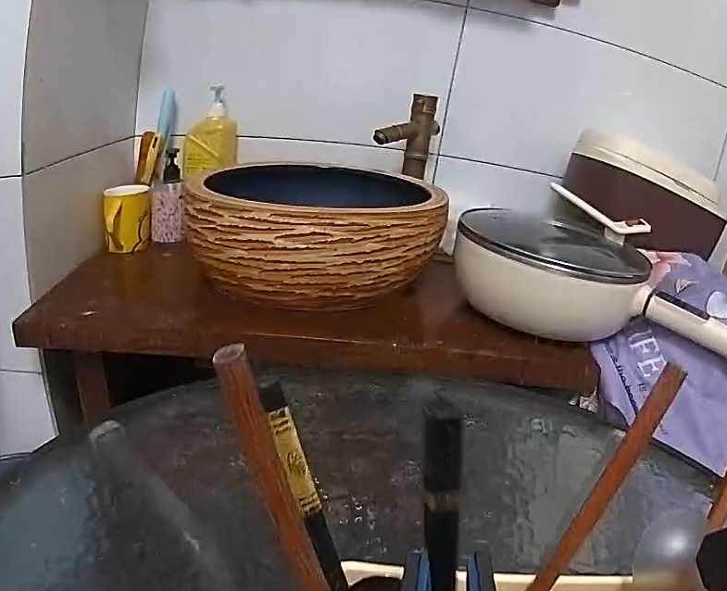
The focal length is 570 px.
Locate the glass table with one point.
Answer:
[81,587]

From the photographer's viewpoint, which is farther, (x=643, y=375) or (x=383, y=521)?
(x=643, y=375)

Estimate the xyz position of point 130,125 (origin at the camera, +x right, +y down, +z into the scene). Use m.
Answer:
(-0.447, -0.340, 0.993)

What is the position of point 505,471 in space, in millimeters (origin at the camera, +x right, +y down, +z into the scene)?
(124, 153, 471)

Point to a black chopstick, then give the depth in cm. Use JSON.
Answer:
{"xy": [443, 485], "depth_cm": 11.8}

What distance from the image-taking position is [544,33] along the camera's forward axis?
964 millimetres

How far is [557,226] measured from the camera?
81.0 centimetres

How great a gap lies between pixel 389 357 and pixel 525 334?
0.204 metres

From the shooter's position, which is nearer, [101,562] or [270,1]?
[101,562]

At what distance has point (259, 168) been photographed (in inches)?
37.03

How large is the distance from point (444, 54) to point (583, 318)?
1.918 ft

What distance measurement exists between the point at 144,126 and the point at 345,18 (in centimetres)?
42.4

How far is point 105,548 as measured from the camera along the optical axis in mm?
345

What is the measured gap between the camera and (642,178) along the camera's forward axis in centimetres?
81.8

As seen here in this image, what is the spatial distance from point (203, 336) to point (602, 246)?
541 mm

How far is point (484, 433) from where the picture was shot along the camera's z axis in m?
0.526

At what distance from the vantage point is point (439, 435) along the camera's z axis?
120 mm

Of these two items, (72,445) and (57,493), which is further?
(72,445)

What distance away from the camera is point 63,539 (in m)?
0.346
